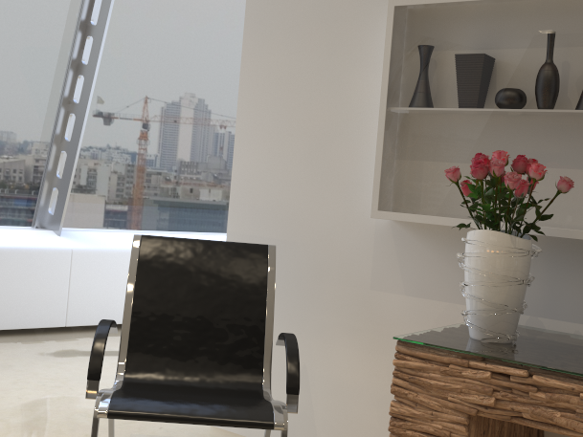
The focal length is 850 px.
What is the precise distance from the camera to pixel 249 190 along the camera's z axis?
415 cm

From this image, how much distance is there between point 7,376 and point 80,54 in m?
2.51

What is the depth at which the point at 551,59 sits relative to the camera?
10.4 ft

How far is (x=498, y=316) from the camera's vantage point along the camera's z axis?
288 cm

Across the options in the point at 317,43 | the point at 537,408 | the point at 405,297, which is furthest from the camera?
the point at 317,43

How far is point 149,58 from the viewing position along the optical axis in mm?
6600

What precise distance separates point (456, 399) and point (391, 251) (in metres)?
1.09

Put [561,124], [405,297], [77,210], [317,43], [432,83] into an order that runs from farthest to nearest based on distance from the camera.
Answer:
[77,210] → [317,43] → [405,297] → [432,83] → [561,124]

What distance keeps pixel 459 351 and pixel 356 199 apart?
124 cm

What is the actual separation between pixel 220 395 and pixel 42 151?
142 inches

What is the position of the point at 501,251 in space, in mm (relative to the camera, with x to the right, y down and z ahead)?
(689, 106, 2848)

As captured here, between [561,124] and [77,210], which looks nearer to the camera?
[561,124]

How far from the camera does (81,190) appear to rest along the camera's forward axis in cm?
666

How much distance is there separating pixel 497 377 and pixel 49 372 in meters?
3.17

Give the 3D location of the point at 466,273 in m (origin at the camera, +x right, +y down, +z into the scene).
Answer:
(0.60, 0.19, 2.94)

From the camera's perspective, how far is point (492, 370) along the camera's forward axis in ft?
8.68

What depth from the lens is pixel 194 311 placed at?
354 centimetres

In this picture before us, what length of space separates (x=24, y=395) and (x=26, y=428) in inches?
23.0

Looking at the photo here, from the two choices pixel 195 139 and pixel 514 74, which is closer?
pixel 514 74

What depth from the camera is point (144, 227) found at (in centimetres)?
718

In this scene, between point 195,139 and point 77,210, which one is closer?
point 77,210

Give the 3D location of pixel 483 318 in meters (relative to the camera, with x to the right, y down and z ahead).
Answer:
(0.64, 0.33, 2.89)

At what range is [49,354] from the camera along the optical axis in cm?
549
